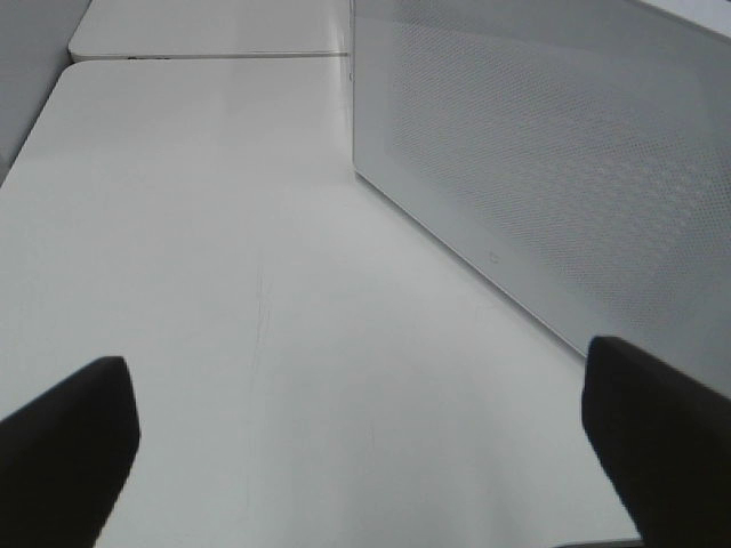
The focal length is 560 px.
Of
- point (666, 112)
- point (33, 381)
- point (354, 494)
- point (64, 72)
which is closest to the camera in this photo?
point (666, 112)

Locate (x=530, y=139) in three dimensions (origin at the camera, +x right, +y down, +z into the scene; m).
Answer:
(0.101, -0.066, 0.343)

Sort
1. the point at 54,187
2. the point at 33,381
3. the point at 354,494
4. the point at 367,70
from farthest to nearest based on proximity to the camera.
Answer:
the point at 54,187 > the point at 367,70 > the point at 33,381 > the point at 354,494

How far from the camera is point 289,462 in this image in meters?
0.36

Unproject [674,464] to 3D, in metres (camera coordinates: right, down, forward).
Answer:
(0.050, 0.035, 0.092)

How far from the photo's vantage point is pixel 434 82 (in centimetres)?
39.1

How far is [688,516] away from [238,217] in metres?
0.45

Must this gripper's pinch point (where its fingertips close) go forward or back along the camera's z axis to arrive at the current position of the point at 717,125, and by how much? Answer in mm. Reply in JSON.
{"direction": "forward", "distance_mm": 131}

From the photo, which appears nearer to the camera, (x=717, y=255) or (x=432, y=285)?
(x=717, y=255)

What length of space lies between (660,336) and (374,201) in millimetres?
264

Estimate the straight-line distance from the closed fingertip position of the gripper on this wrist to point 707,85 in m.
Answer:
0.22

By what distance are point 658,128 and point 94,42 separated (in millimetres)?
687

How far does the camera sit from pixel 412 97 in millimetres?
417

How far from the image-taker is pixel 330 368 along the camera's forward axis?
1.316ft

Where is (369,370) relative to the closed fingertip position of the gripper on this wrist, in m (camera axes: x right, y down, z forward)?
(0.004, 0.054, 0.279)

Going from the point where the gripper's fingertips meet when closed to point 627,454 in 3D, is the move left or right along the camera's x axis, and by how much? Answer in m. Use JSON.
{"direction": "right", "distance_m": 0.049}

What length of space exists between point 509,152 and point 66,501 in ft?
1.05

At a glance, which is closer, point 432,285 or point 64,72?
point 432,285

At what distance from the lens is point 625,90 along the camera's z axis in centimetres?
28.0

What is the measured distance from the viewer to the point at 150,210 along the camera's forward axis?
20.20 inches

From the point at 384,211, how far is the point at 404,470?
0.760ft

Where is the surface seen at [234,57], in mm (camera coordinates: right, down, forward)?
(-157, -233, 691)

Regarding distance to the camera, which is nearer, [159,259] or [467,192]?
[467,192]

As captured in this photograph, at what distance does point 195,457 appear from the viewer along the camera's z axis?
0.36 m

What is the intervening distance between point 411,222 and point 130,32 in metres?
0.49

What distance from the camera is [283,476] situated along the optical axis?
0.35m

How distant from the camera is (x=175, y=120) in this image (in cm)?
60.6
